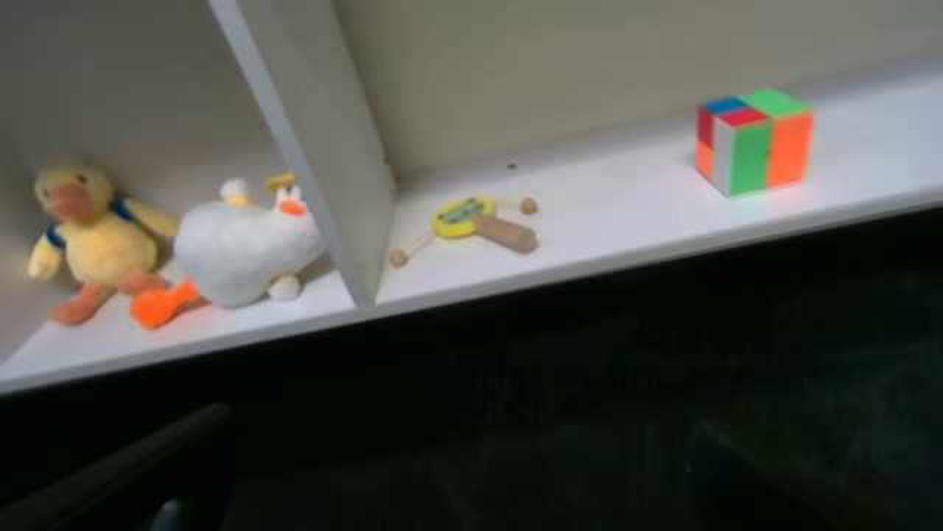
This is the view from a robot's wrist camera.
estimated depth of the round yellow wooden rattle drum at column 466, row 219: 365 millimeters.
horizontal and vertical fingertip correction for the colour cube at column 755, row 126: Right by 173 millimeters and up by 11 millimeters.
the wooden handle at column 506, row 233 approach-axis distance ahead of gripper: 232 millimeters.
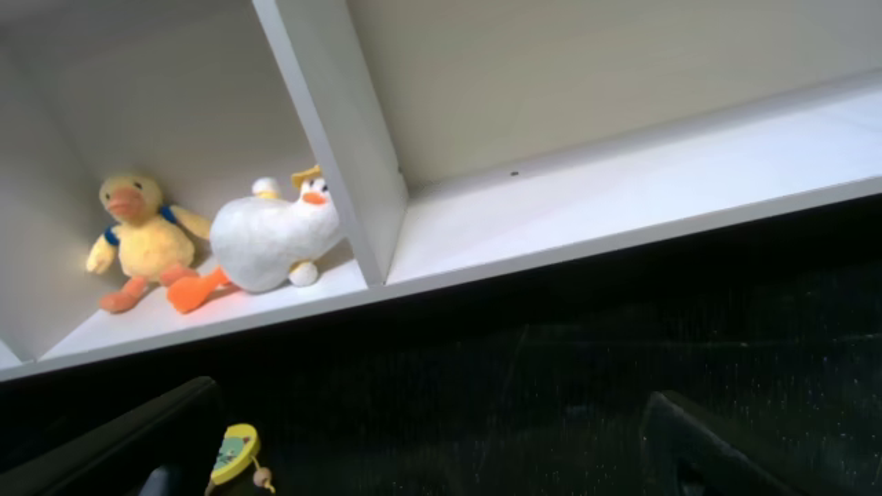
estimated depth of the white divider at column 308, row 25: 283 millimeters.
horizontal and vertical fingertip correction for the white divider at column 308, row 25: Left by 87 millimeters and up by 66 millimeters.
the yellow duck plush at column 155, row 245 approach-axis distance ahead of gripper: 301 millimeters.
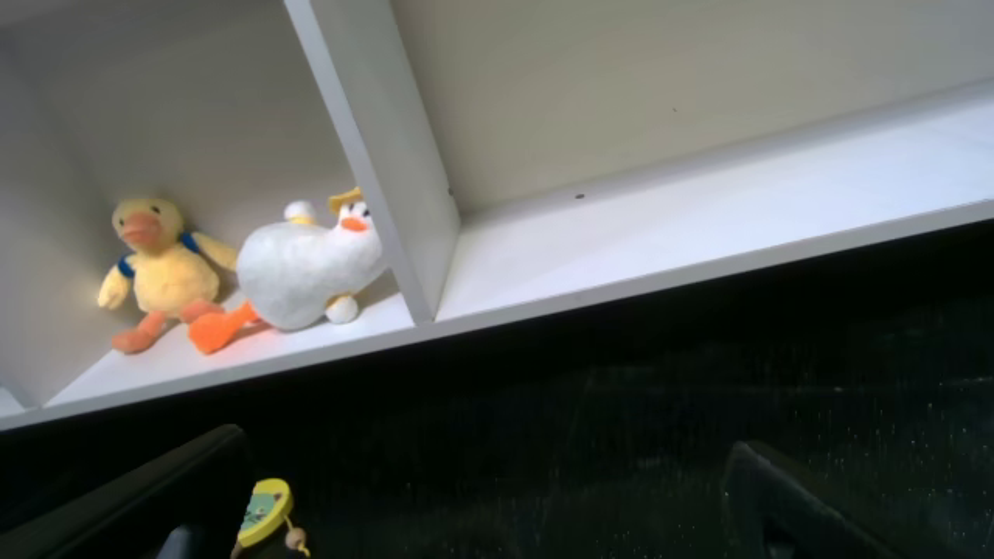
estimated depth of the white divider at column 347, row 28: 283 millimeters.
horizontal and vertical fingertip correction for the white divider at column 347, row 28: Left by 87 millimeters and up by 66 millimeters.
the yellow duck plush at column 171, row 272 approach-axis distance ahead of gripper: 303 millimeters.
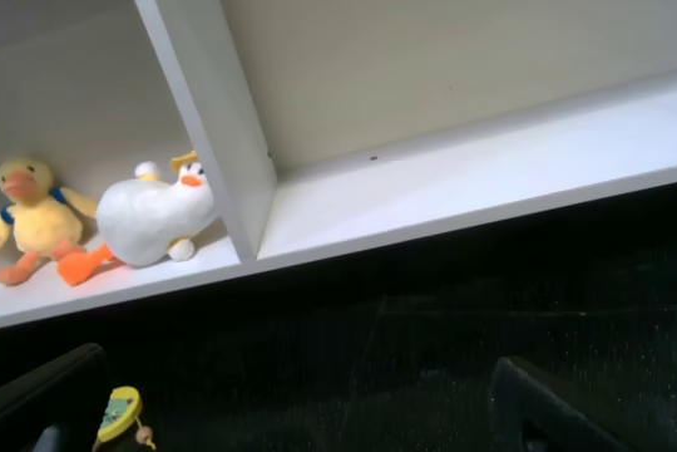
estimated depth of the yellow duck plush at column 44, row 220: 427 millimeters.
